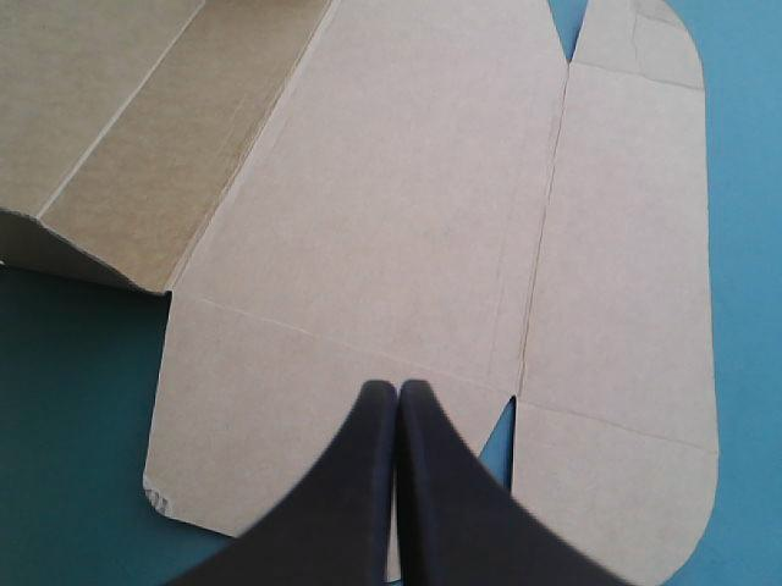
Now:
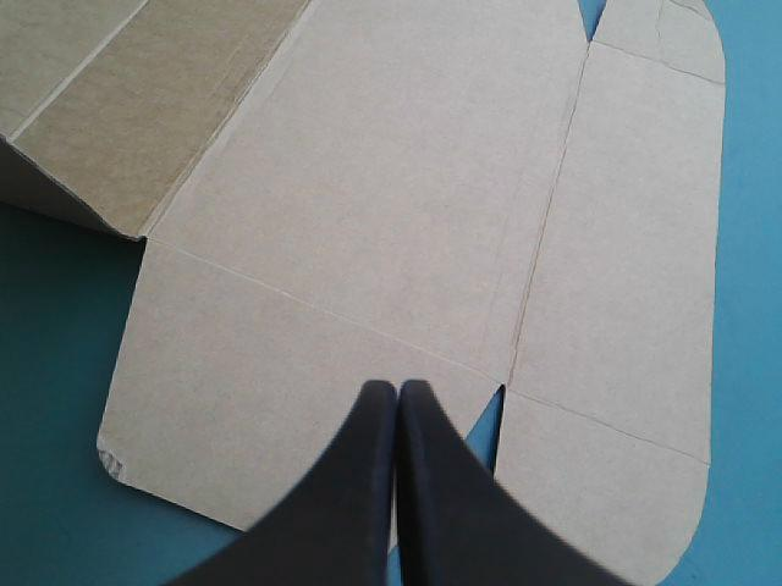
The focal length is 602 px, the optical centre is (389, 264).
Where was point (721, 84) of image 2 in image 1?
[700, 90]
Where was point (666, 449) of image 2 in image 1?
[676, 444]
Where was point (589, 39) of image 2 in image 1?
[569, 61]
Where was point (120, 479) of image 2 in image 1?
[166, 514]
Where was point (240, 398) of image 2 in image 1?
[268, 431]
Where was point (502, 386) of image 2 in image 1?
[513, 397]
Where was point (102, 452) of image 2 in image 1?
[148, 491]
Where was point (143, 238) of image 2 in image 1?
[168, 293]
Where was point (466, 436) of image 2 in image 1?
[482, 447]
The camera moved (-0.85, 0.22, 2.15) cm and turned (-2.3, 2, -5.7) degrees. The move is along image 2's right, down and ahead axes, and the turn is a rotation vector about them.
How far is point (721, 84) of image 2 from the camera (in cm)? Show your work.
In image 1: (700, 90)
Lens distortion: small
With the camera's turn undone = (700, 90) rotated by (2.3, -2, 5.7) degrees = (694, 98)
Disparity in x = 694 - 721 = -27 px
Pixels from centre = 694 - 389 = 305 px
Depth = (focal length * move right - pixels from centre * move ahead) / disparity = (602 * (-0.85) - 305 * 2.15) / (-27) = (-511.7 - 655.75) / (-27) = -1167.45 / (-27) = 43.2 cm
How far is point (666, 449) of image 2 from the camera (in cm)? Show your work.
In image 1: (676, 444)
Lens distortion: small
With the camera's turn undone = (676, 444) rotated by (2.3, -2, 5.7) degrees = (630, 441)
Disparity in x = 630 - 666 = -36 px
Pixels from centre = 630 - 389 = 241 px
Depth = (focal length * move right - pixels from centre * move ahead) / disparity = (602 * (-0.85) - 241 * 2.15) / (-36) = (-511.7 - 518.15) / (-36) = -1029.85 / (-36) = 28.6 cm
